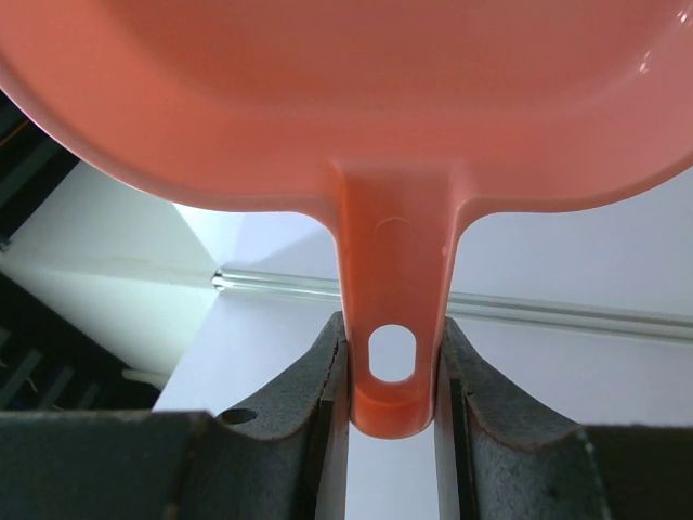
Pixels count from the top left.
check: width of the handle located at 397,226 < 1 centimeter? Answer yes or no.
no
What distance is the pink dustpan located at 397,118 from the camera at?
10.7 centimeters
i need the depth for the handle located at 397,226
9.8 centimeters
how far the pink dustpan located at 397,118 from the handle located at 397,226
2.7 centimeters
